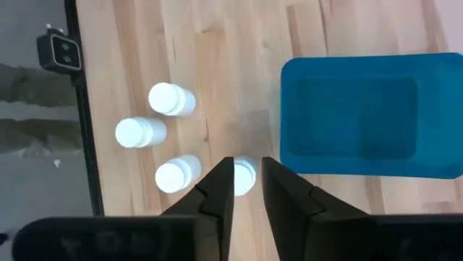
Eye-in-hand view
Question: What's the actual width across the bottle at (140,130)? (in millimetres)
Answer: Around 38 mm, I'd say.

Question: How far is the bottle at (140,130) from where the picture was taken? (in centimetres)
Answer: The camera is 28.0 cm from the bottle at (140,130).

